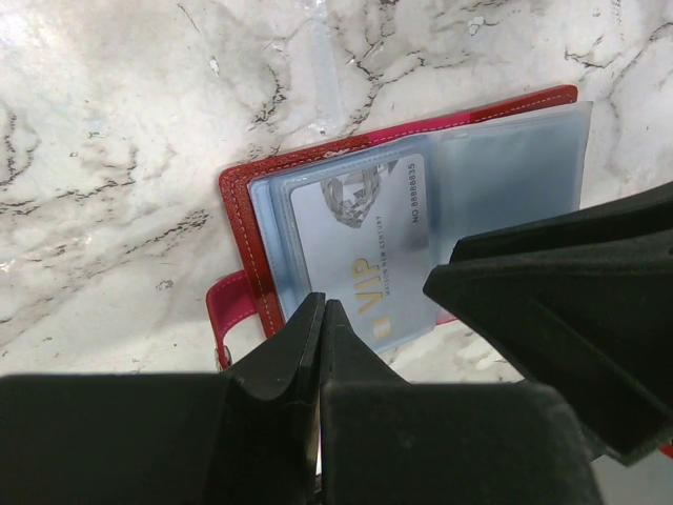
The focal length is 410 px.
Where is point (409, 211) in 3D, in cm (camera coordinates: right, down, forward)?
(2.8, -1.8, 16.6)

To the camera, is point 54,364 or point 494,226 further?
point 494,226

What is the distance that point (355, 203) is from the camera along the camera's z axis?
0.509 ft

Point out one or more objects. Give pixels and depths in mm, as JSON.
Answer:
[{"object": "pale VIP card", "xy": [357, 242], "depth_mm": 162}]

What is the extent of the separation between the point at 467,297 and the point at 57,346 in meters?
0.151

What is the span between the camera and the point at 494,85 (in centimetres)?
16.9

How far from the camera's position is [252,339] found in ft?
0.590

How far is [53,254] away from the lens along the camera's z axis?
13.7cm

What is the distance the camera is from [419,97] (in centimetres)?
16.0

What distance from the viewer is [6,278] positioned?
13.5 cm

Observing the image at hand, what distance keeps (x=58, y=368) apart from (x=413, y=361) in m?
0.164

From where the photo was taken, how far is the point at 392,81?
0.503 ft

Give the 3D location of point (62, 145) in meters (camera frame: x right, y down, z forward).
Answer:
(-0.085, -0.034, 0.125)

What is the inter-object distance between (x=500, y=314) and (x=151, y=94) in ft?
0.435

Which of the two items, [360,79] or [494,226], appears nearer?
[360,79]

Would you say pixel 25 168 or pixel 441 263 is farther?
pixel 441 263

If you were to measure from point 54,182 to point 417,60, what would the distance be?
132 millimetres

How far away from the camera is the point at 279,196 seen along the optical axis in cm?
14.5
